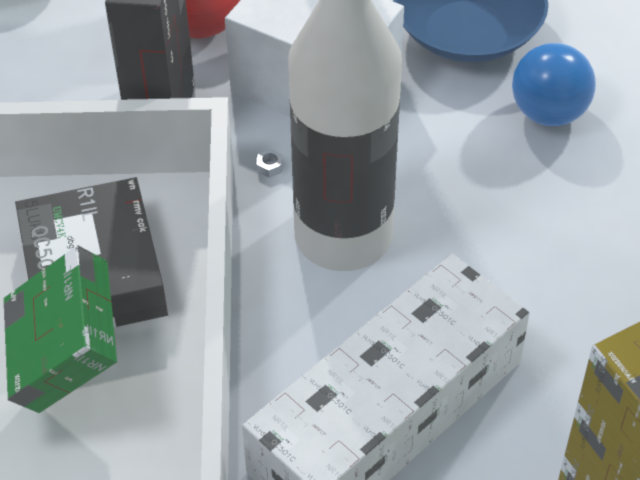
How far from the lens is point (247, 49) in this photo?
3.744 ft

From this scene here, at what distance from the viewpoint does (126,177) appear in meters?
1.13

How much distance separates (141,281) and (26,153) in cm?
16.7

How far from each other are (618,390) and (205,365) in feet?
1.11

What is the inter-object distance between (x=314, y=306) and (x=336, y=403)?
14.0cm

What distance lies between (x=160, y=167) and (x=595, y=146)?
13.78 inches

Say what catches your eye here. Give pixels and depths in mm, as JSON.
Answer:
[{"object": "box", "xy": [391, 382], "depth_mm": 940}]

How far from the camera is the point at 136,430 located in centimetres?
99.0

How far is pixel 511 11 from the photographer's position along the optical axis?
48.79 inches

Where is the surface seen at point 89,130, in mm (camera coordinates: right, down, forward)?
(-177, -84, 1094)

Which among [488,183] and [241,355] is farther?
[488,183]

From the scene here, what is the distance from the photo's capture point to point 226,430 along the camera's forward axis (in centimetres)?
96.4

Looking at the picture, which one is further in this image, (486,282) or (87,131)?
(87,131)

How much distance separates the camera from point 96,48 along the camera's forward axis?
4.028ft

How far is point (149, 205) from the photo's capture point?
1115 millimetres

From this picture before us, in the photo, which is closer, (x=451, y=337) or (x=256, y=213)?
(x=451, y=337)

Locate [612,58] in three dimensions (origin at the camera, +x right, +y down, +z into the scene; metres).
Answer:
(0.249, -0.154, 1.215)

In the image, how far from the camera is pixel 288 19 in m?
1.13
